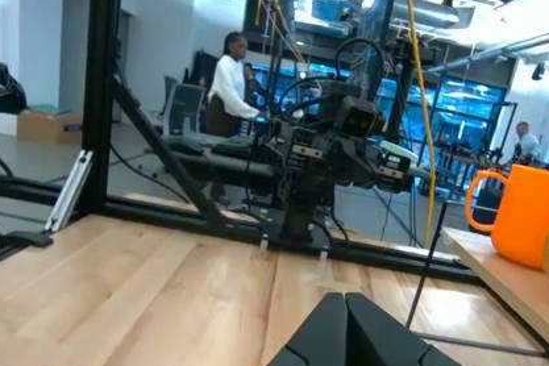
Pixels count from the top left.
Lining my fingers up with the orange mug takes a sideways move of 20 cm to the right.
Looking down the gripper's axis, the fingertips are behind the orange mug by 28 cm.
